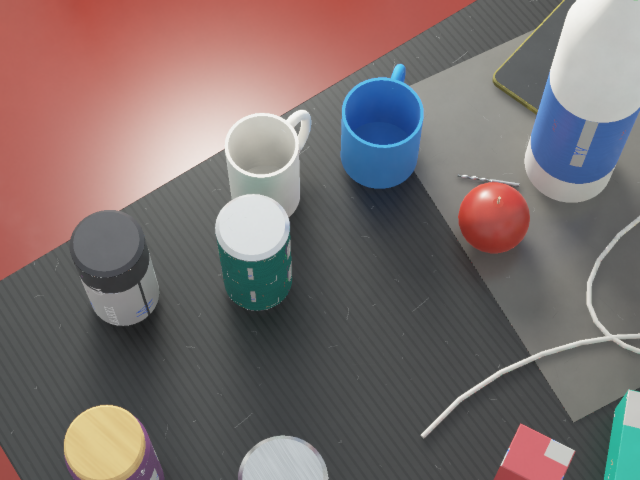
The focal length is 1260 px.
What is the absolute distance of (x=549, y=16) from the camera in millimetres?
1344

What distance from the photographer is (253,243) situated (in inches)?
43.43

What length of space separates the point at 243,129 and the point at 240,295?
158 millimetres

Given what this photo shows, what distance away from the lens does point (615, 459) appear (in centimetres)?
109.7

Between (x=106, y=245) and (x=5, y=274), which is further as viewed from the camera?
(x=5, y=274)

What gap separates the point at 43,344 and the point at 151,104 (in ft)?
3.58

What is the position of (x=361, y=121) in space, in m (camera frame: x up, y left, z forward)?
(0.121, -0.042, 1.282)

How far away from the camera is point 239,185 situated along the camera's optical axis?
118.7 centimetres

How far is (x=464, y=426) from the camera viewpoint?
1158 mm

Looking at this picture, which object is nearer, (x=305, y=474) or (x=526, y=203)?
(x=305, y=474)

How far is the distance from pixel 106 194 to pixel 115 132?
0.12 m

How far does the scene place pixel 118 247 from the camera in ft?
3.61

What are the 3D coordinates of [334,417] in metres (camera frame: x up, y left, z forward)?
(-0.164, -0.013, 1.162)

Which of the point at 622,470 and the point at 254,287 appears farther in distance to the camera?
the point at 254,287

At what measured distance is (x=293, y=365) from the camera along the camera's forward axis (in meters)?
1.18

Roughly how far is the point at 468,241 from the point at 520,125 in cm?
16.0

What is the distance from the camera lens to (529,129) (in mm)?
1293
